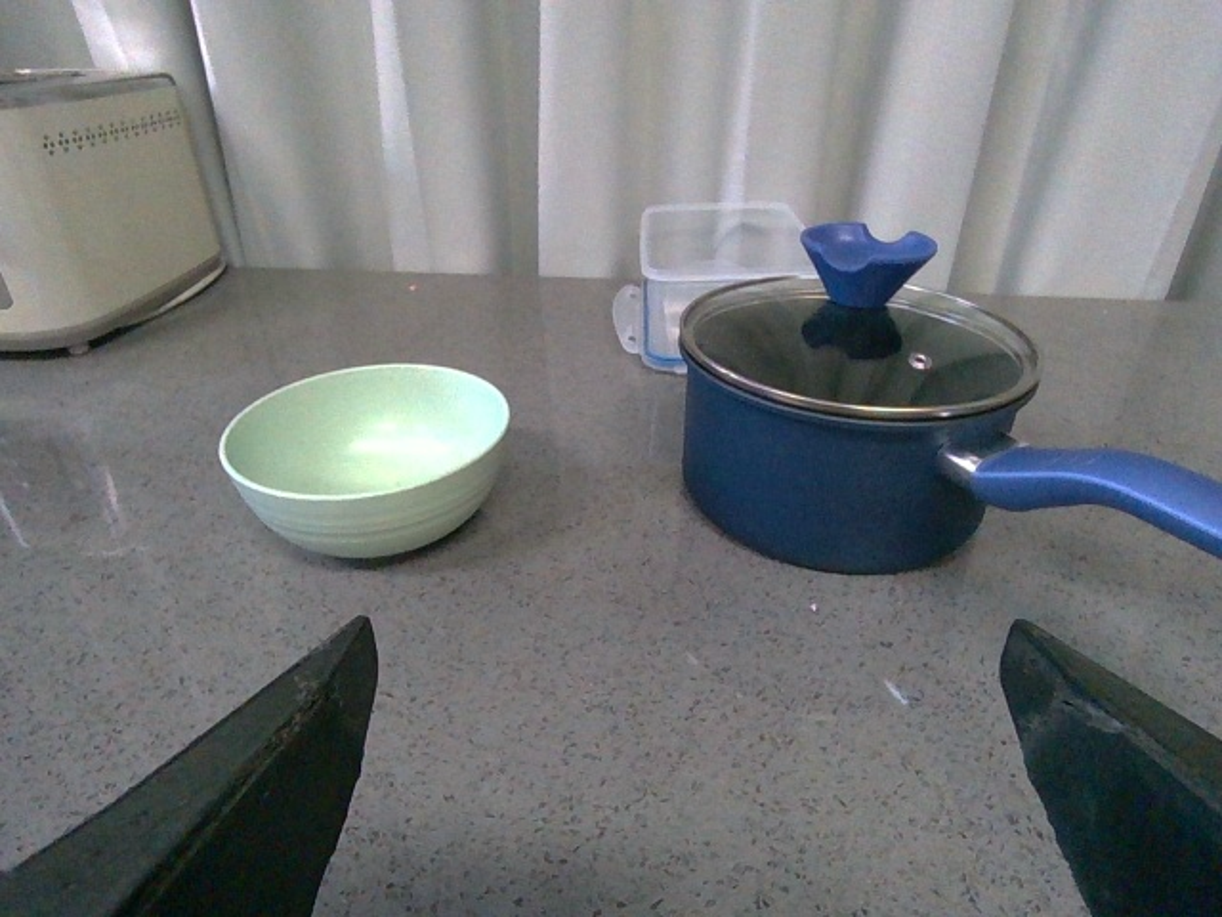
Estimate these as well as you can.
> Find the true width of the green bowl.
12.1 cm
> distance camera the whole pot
30.3 cm
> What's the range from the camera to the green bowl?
41.7 cm
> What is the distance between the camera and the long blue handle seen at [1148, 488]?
24.8 cm
